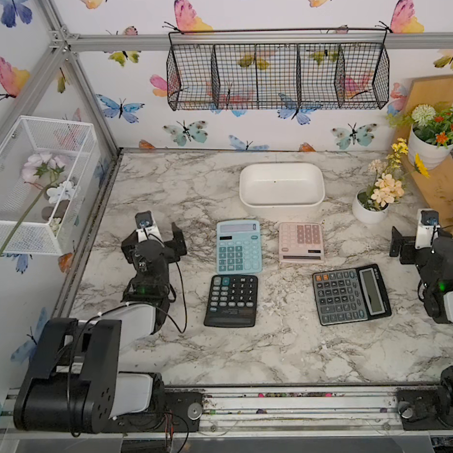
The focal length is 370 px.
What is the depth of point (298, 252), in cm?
96.9
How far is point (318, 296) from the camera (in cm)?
90.6
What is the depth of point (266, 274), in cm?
95.4
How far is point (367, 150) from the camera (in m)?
1.237
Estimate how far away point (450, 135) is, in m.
0.978
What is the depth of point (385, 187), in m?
0.911
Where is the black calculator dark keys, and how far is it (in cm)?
(230, 300), 88.4 cm
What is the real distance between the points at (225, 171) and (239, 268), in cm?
35.5
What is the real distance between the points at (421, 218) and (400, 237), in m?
0.066
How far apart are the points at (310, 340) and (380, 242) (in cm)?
33.9
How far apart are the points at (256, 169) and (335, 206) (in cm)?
26.0
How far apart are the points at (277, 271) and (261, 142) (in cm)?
47.1
